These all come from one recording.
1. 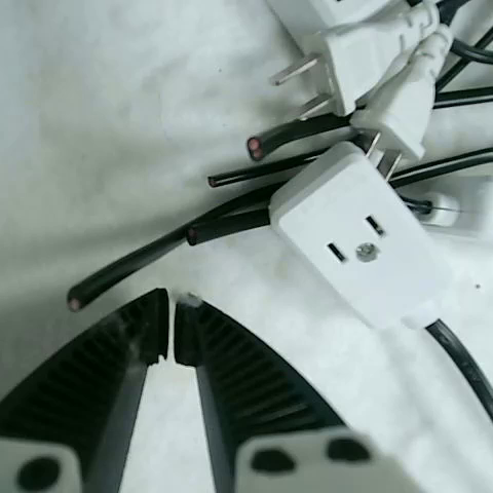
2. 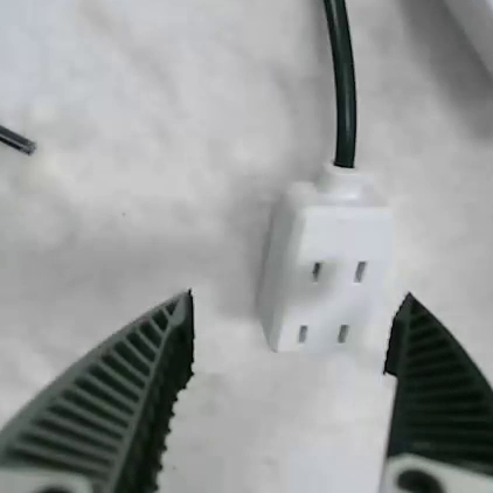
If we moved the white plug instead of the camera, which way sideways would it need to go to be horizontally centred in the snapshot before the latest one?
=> left
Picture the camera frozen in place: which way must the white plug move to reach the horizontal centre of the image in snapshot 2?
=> left
